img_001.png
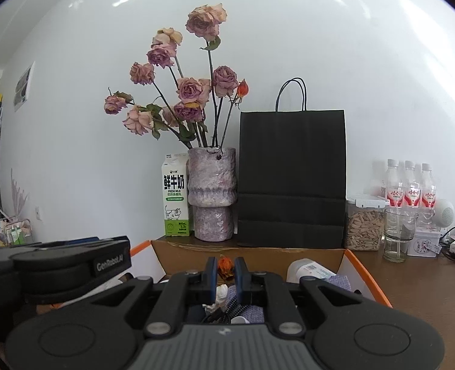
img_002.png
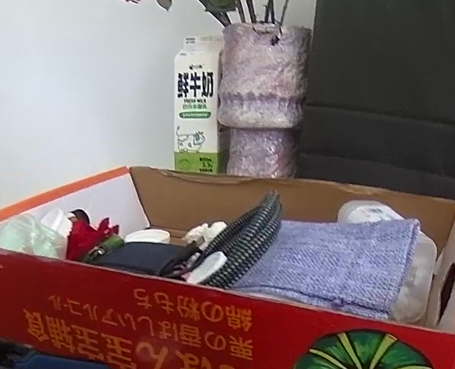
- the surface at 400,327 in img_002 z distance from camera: 16cm
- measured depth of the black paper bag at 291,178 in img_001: 50cm
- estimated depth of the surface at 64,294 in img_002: 23cm
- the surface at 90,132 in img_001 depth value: 84cm
